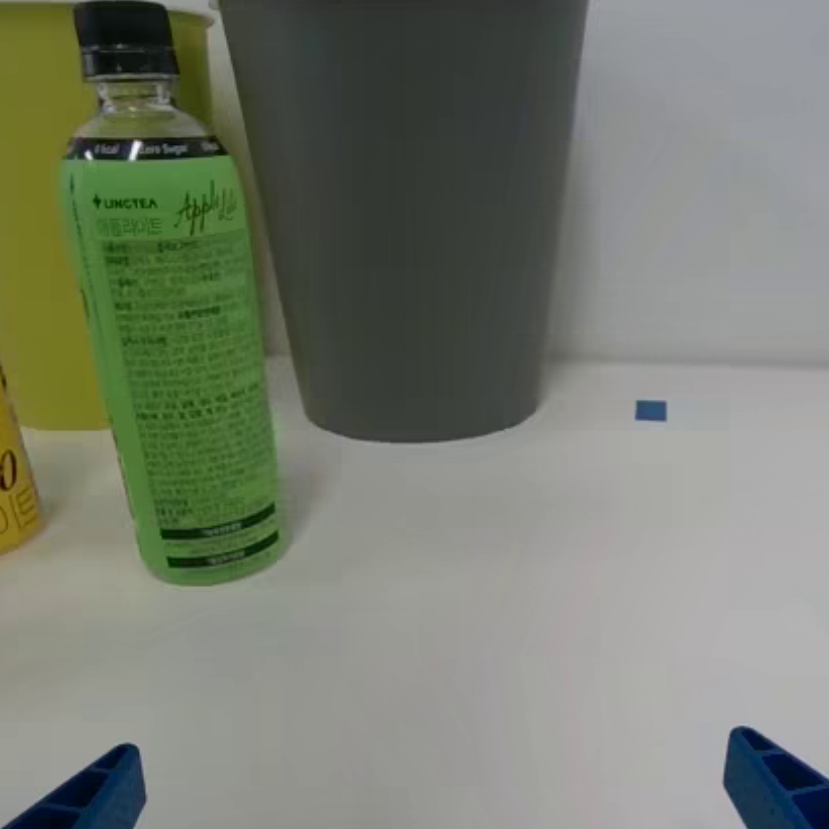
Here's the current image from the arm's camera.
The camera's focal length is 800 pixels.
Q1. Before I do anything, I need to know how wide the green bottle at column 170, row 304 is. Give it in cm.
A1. The green bottle at column 170, row 304: about 6.2 centimetres.

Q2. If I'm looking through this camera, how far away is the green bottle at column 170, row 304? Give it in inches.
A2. About 10.8 inches from the camera.

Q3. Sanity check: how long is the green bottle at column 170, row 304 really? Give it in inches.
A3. 8.1 inches or so.

